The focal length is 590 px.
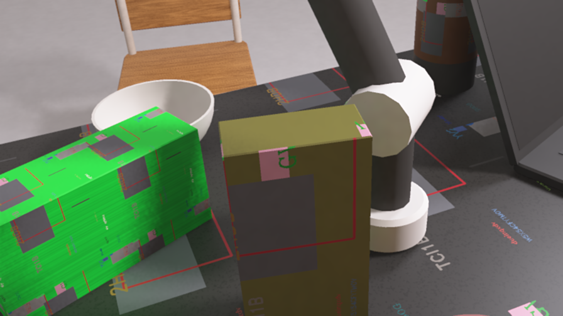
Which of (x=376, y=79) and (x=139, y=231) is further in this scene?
(x=139, y=231)

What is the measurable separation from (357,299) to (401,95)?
0.482ft

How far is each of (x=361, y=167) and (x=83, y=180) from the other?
0.212 metres

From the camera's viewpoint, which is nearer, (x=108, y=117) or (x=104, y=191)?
(x=104, y=191)

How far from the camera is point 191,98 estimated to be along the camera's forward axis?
2.192 feet

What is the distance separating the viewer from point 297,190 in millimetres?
353

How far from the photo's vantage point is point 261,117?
36.6 cm

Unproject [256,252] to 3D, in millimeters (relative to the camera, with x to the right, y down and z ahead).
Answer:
(-16, 61, 375)

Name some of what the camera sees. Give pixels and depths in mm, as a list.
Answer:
- box (301, 210): 362 mm

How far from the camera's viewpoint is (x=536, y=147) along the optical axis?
58.2 centimetres

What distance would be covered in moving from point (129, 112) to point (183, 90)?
0.065 metres

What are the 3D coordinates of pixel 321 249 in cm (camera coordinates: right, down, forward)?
(2.6, 5.9, 38.2)

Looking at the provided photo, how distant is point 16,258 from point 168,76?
1556 millimetres

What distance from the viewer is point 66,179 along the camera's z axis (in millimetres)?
437

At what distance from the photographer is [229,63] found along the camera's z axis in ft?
6.489

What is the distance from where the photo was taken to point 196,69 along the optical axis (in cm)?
194.9

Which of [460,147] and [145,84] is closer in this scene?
[460,147]

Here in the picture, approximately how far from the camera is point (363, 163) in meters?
0.350
